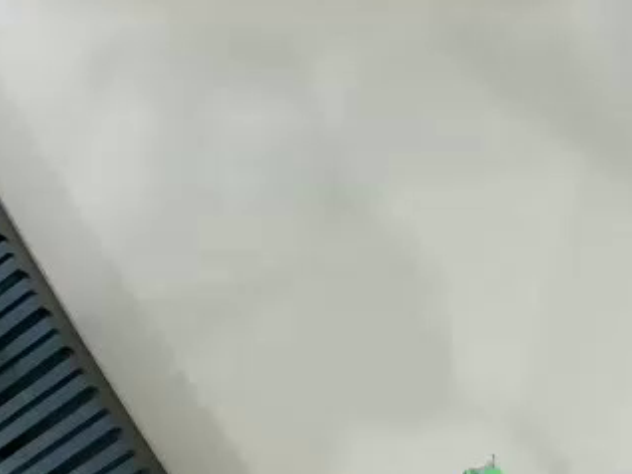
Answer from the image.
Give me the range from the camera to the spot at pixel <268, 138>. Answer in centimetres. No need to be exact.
26 centimetres
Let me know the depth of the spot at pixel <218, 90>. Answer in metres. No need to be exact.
0.26 metres
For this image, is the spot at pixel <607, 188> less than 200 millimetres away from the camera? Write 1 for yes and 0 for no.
0
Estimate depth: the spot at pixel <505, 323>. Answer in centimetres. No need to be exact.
25 centimetres
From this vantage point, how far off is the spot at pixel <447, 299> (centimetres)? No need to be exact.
25 centimetres
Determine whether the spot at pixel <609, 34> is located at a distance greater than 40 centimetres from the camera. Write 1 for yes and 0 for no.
0
